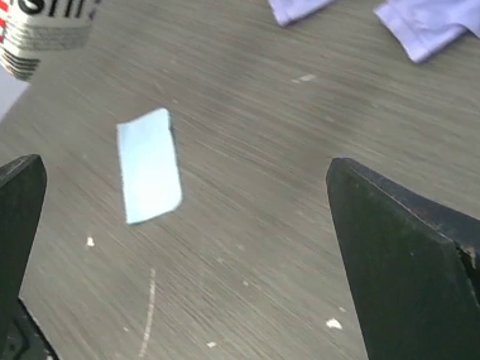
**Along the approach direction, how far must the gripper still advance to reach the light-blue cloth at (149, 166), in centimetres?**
22.9

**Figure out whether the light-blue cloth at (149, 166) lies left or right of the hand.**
left

